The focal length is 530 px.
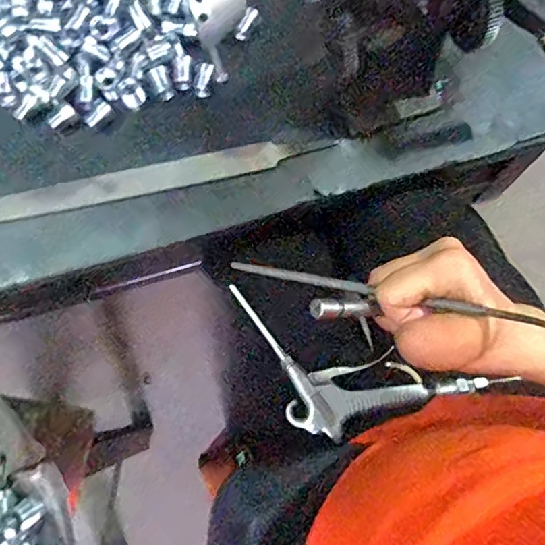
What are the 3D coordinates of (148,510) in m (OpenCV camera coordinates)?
(-0.214, 0.410, 0.930)

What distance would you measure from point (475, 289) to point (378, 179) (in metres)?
0.19

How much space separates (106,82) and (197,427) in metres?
0.72

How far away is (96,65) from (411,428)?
406 millimetres

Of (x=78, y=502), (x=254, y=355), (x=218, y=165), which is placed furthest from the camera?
(x=78, y=502)

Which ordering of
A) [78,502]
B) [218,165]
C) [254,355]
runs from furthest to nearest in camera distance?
[78,502]
[254,355]
[218,165]

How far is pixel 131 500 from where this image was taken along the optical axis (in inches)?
36.42

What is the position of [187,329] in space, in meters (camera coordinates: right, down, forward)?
(-0.166, 0.110, 1.035)

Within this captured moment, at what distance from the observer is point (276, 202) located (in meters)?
0.45

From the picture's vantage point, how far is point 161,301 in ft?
3.36

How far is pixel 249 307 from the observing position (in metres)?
0.49

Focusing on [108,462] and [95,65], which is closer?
[95,65]

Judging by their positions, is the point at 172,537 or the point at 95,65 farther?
the point at 172,537

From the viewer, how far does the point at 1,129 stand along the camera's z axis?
1.505 feet

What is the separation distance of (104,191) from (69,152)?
0.04m

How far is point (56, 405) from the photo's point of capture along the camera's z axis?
91.0 centimetres

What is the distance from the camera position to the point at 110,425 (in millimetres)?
948

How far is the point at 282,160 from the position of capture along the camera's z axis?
1.455 ft

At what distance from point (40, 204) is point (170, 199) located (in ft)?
0.37

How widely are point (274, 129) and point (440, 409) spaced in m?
0.27

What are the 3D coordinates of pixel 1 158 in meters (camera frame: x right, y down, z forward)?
(-0.235, -0.099, 0.458)

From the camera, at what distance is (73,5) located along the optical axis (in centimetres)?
43.9

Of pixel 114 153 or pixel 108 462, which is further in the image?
pixel 108 462
